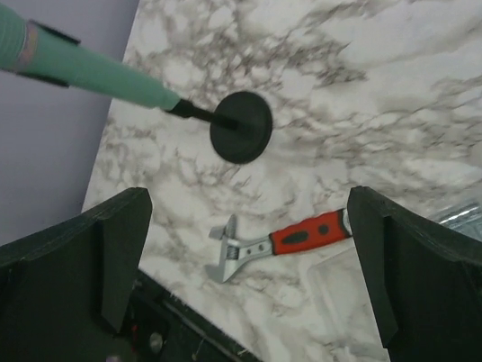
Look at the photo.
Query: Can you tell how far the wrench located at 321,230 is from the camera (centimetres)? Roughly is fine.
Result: 41 centimeters
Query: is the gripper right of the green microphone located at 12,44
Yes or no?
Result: yes
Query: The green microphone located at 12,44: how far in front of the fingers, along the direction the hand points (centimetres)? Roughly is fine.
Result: 11 centimeters
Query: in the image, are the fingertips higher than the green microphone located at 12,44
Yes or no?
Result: no
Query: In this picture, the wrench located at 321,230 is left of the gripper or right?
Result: right
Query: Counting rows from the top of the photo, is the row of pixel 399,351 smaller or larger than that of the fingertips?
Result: larger
